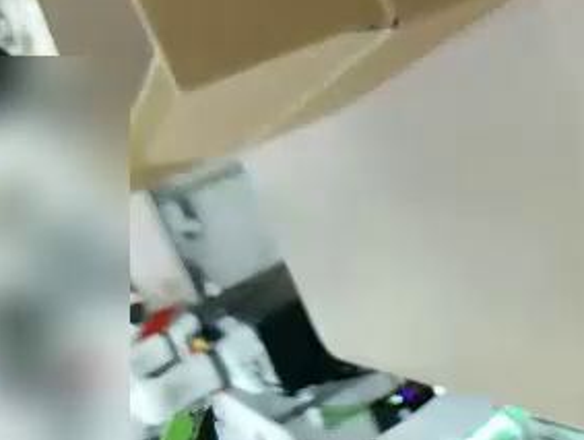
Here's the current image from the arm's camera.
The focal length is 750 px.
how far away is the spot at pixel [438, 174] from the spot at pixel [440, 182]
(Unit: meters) About 0.007m
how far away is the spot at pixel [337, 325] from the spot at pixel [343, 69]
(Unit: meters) About 0.591m
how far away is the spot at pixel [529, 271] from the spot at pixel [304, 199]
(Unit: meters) About 0.406m
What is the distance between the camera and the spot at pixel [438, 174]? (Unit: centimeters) About 62.5cm
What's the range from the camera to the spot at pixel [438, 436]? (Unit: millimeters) About 943mm
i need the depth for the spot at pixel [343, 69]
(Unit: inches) About 18.6in
